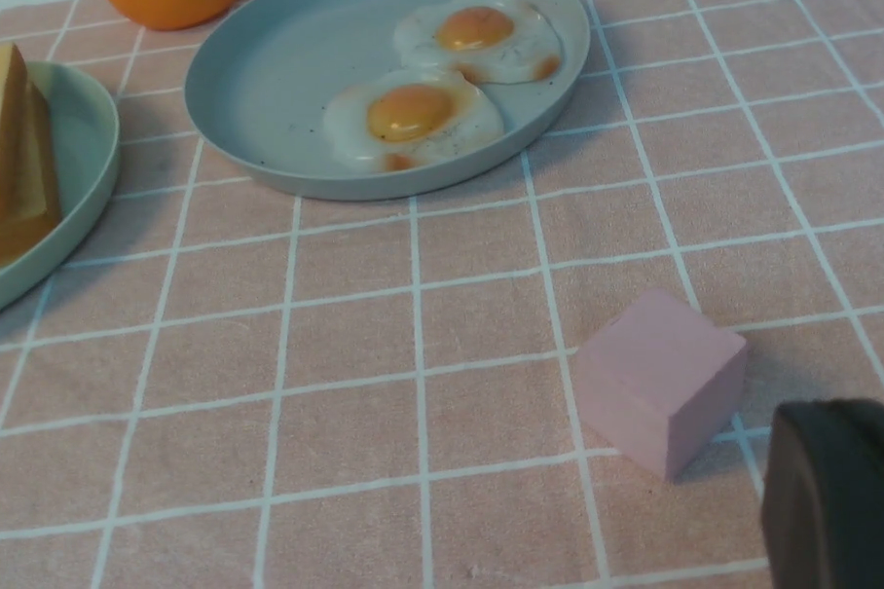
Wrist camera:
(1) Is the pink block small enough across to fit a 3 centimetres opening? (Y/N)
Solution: N
